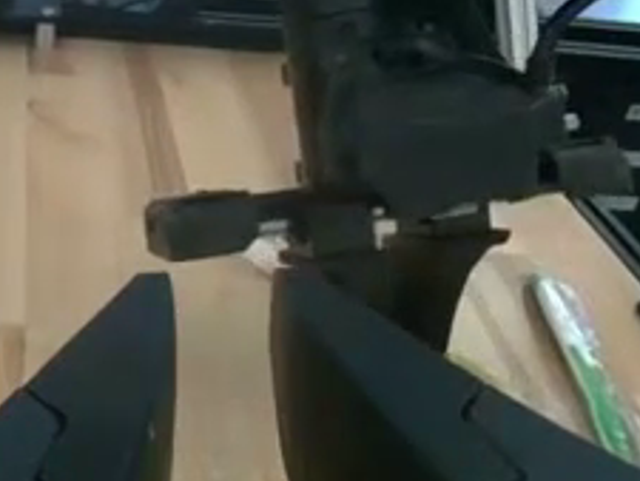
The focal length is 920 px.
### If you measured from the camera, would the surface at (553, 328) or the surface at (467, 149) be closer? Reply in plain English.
Closer: the surface at (467, 149)

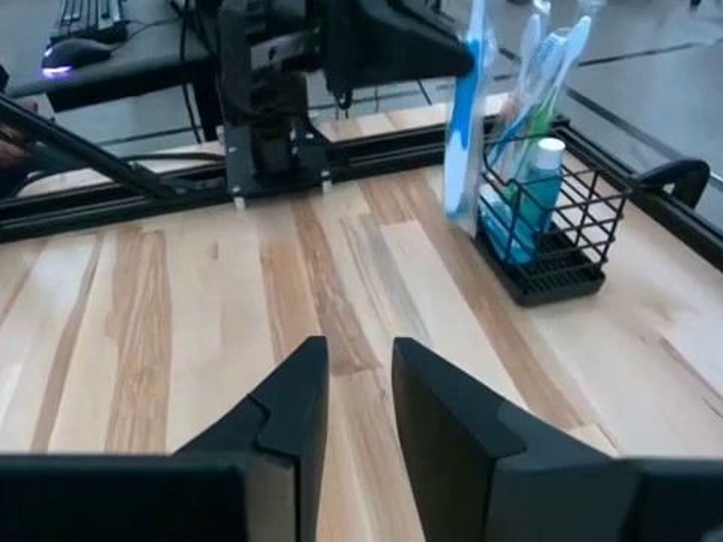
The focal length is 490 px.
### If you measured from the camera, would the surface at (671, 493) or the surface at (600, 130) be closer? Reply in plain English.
Closer: the surface at (671, 493)

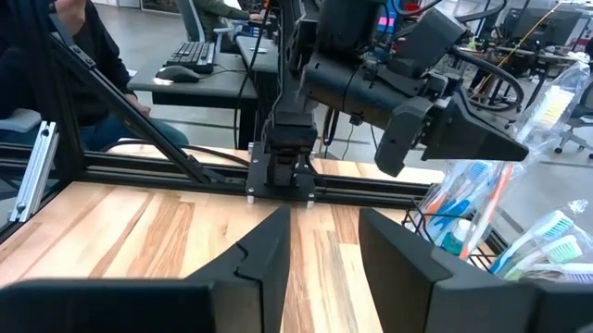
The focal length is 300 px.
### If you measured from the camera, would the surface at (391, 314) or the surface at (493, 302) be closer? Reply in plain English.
Closer: the surface at (493, 302)

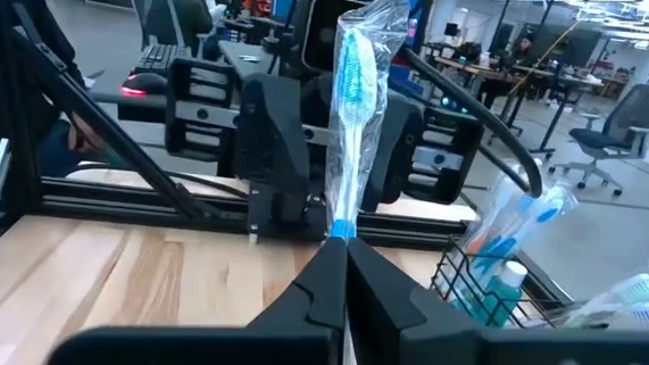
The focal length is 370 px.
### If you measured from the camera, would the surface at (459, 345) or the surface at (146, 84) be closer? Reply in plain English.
Closer: the surface at (459, 345)

